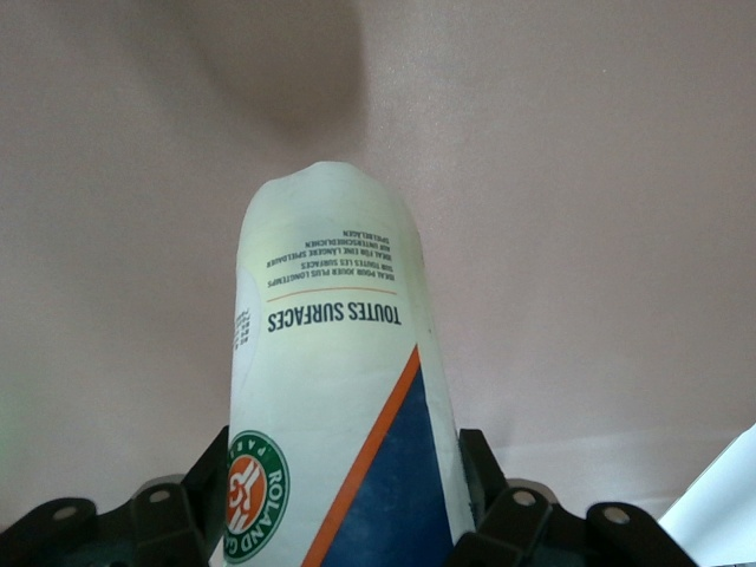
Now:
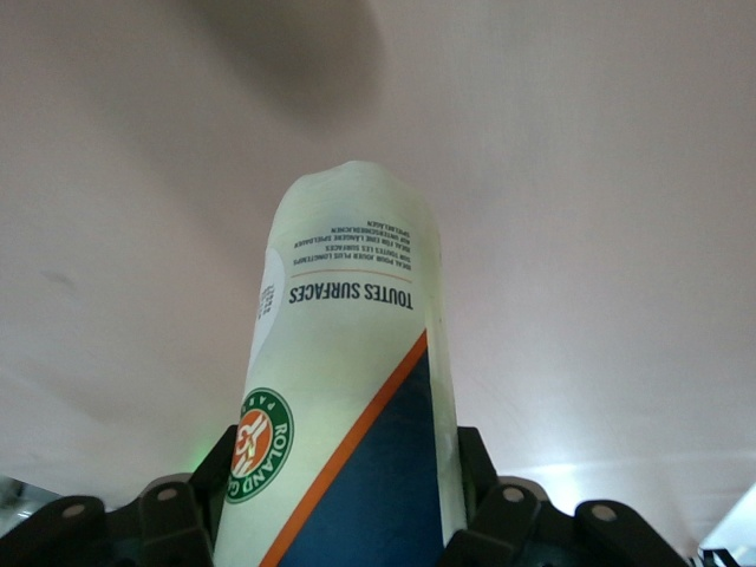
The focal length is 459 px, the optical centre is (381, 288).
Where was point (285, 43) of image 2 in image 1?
out of view
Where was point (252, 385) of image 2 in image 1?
moved
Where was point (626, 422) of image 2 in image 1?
[603, 368]
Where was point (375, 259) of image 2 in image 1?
moved
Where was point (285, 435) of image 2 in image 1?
moved
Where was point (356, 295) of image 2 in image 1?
moved
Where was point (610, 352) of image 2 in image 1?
[631, 209]
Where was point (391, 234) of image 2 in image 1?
moved
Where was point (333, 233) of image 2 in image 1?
moved
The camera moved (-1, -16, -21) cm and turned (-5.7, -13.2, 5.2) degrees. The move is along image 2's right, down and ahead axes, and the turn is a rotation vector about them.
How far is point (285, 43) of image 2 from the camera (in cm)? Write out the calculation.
Match in image 1: out of view, so can't triangulate
Depth ≈ 23.2 cm
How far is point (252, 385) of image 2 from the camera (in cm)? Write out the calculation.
Match in image 1: it moved, so can't triangulate
Depth ≈ 13.3 cm
